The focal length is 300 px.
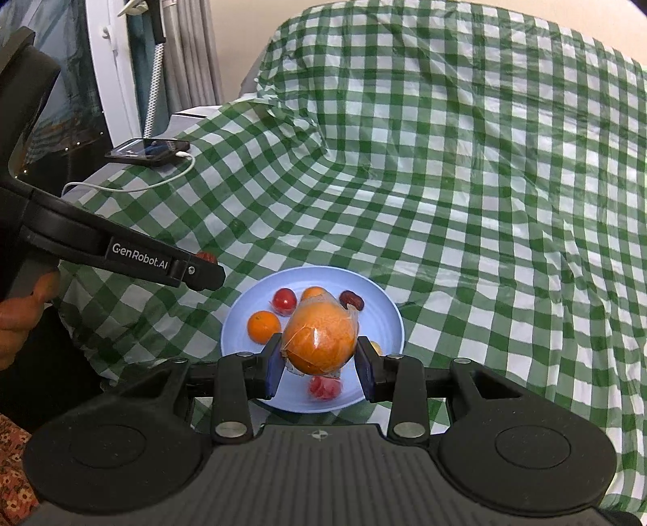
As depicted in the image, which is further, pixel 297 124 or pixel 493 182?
pixel 297 124

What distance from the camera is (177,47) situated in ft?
2.039

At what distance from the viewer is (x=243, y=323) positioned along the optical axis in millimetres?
347

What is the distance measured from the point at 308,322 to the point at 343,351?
20 millimetres

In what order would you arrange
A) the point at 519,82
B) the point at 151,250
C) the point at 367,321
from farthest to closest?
1. the point at 519,82
2. the point at 367,321
3. the point at 151,250

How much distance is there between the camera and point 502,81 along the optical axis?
1.474 ft

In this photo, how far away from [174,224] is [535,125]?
2.259 feet

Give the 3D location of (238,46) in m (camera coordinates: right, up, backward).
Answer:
(-0.298, 0.802, -0.836)

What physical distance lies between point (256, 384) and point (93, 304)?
29.2cm

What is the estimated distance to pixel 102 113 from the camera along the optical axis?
2.651ft

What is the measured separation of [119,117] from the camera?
861 millimetres

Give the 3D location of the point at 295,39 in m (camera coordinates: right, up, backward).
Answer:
(-0.065, 0.567, -0.581)

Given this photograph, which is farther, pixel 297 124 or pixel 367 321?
pixel 297 124

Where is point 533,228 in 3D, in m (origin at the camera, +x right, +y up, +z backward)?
(0.382, 0.076, -0.444)

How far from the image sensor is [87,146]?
1.129 meters

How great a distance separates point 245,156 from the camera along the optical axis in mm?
509

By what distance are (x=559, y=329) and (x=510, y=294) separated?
0.092 meters

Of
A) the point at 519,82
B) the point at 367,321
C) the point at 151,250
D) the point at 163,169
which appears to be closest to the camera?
the point at 151,250

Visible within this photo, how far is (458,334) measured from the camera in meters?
0.331

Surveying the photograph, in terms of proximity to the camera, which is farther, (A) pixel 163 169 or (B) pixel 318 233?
(B) pixel 318 233

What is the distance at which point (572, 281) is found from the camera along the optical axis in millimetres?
362

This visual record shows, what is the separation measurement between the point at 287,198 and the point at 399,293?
0.285 m

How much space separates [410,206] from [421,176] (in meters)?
0.091
